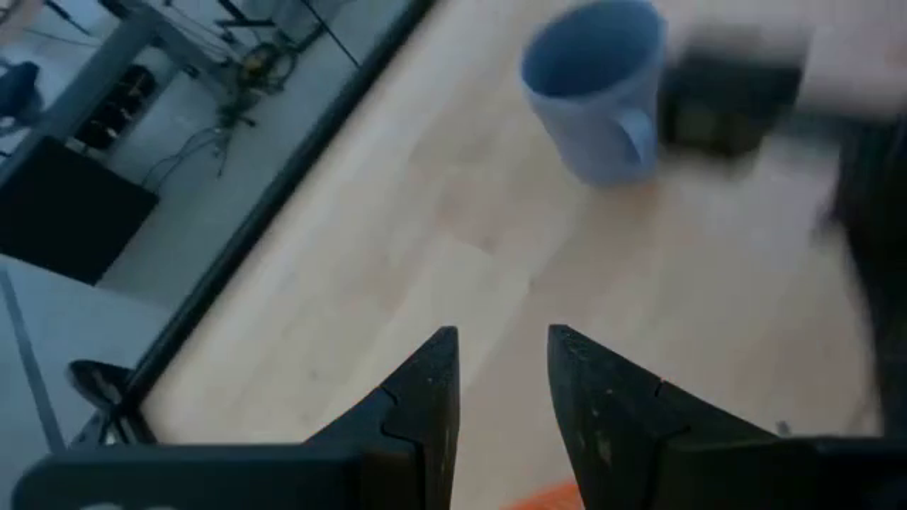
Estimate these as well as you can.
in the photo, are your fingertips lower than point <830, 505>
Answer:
no
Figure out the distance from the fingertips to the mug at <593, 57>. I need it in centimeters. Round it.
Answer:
27
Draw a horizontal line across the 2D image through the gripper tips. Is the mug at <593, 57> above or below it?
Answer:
above
